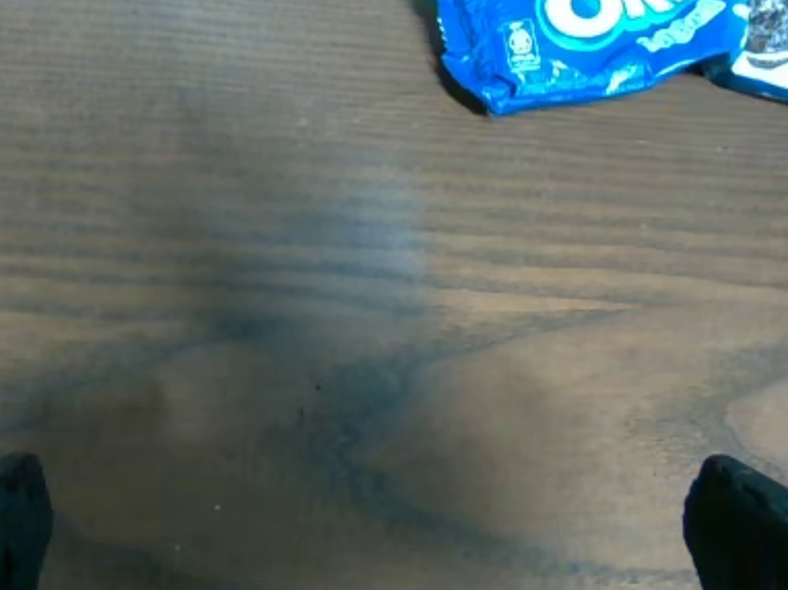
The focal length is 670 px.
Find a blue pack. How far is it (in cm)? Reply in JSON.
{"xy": [562, 34], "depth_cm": 21.6}
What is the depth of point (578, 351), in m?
0.20
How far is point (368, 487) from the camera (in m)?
0.17
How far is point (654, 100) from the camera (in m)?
0.24
